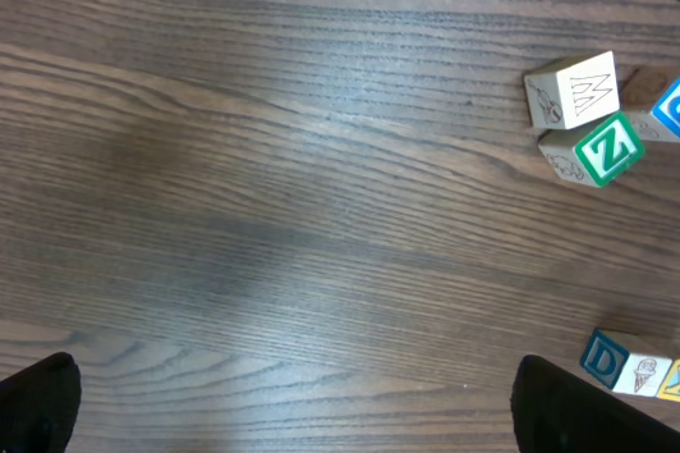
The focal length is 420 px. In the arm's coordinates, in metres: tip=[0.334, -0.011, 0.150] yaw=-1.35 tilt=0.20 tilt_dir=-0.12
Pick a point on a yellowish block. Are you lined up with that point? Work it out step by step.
Yellowish block: at (679, 385)
Going straight down, the gripper lands at: (270, 217)
Gap right in the image ≈ 0.261 m
Gap up in the image ≈ -0.105 m
Image right, in the arm's axes = (cos(yaw), sin(yaw)) = (cos(-1.35), sin(-1.35)) = (0.219, -0.976)
Image up, in the arm's axes = (-sin(yaw), cos(yaw)) = (0.976, 0.219)
Move = gap right × image right + gap up × image up = 0.261 × (0.219, -0.976) + (-0.105) × (0.976, 0.219) = (-0.045, -0.278) m
Target = tip + move = (0.334, -0.011) + (-0.045, -0.278) = (0.289, -0.289) m
Distance to move = √((-0.045)² + (-0.278)²) = 0.282 m
Lined up (within 0.02 m)? 0.282 ≥ 0.02, so no
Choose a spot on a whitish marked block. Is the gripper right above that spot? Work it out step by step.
Whitish marked block: at (628, 364)
Going straight down, the gripper lands at: (270, 217)
Gap right in the image ≈ 0.223 m
Gap up in the image ≈ -0.088 m
Image right, in the arm's axes = (cos(yaw), sin(yaw)) = (cos(-1.35), sin(-1.35)) = (0.219, -0.976)
Image up, in the arm's axes = (-sin(yaw), cos(yaw)) = (0.976, 0.219)
Move = gap right × image right + gap up × image up = 0.223 × (0.219, -0.976) + (-0.088) × (0.976, 0.219) = (-0.037, -0.237) m
Target = tip + move = (0.334, -0.011) + (-0.037, -0.237) = (0.297, -0.248) m
Distance to move = √((-0.037)² + (-0.237)²) = 0.240 m
Lined up (within 0.02 m)? 0.240 ≥ 0.02, so no
